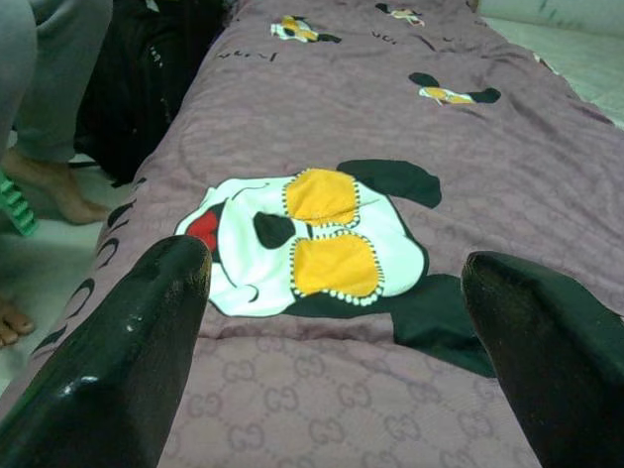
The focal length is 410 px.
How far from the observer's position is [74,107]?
0.73m

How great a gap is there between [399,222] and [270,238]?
0.11m

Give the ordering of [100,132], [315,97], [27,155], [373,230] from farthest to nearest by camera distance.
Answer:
[100,132] > [27,155] > [315,97] > [373,230]

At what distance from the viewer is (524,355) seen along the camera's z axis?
0.07 metres

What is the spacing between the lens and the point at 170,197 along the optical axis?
1.140 ft

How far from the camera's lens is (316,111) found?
1.680ft

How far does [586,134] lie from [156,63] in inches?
34.00

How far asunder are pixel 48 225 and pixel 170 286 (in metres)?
1.00

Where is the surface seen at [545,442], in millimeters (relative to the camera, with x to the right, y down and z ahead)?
(41, 37, 71)

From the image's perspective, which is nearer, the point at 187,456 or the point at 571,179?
the point at 187,456

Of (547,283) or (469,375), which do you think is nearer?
(547,283)

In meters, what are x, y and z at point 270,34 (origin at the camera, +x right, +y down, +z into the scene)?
(-0.077, -0.370, 0.748)

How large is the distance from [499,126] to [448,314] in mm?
382

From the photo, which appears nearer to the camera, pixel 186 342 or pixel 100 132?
pixel 186 342

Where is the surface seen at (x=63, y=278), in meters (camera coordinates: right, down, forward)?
(-0.504, 0.089, 0.820)

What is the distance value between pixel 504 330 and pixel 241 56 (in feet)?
2.19

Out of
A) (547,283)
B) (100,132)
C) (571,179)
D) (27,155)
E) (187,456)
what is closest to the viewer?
(547,283)

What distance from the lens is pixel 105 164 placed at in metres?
1.01

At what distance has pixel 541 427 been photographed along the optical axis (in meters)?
0.07

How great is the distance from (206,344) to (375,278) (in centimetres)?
12.0

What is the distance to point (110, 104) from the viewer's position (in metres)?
0.91

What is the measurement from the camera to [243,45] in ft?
2.28

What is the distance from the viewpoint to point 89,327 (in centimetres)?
6.2
